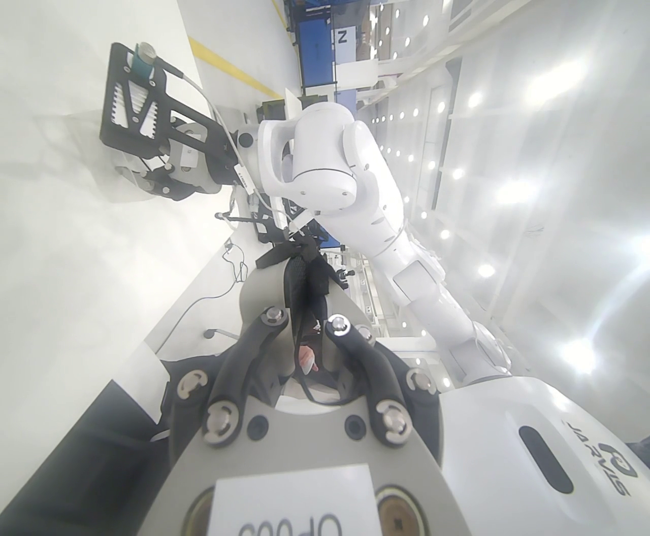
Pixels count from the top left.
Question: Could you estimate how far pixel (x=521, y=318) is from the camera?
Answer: The camera is 3.73 m from pixel (x=521, y=318).

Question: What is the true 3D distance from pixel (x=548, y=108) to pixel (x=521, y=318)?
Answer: Close to 3.11 m.

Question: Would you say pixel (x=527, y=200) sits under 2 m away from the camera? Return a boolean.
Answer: False

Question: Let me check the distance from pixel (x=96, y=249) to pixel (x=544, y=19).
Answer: Straight line: 5.56 m.

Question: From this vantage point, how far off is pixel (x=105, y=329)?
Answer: Maybe 0.26 m.

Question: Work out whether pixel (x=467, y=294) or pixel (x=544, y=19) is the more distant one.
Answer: Pixel (x=467, y=294) is further away.

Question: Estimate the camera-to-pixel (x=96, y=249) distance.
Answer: Around 0.25 m.

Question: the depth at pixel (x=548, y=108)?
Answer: I'd say 3.15 m.

